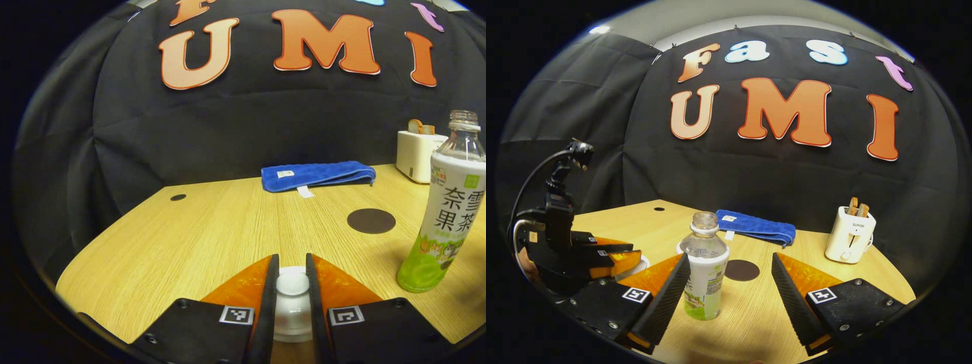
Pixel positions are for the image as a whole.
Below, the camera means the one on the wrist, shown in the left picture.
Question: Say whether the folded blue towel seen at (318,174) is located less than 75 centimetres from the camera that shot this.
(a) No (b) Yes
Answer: (b)

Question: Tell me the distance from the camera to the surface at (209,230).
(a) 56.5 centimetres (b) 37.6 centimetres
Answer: (b)

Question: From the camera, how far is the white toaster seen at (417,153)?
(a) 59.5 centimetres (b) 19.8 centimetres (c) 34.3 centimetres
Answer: (c)

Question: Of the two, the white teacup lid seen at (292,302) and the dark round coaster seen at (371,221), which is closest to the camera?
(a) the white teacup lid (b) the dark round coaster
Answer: (a)

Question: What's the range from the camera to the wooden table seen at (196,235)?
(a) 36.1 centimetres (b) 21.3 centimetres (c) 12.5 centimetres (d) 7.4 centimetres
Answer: (a)

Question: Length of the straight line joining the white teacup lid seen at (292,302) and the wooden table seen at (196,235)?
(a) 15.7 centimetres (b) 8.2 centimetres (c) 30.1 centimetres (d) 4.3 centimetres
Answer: (c)

